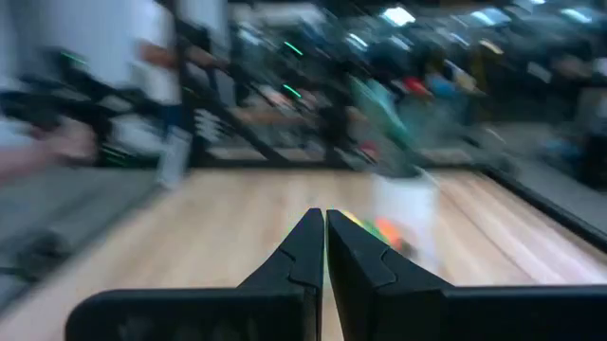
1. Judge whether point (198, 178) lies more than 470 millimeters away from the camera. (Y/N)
Y
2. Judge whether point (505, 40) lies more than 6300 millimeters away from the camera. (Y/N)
N
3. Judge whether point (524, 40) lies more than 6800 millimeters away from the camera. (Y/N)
N
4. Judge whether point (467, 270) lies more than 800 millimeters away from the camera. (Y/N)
N
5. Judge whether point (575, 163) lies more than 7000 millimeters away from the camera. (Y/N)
N
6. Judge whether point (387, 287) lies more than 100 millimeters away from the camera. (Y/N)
N
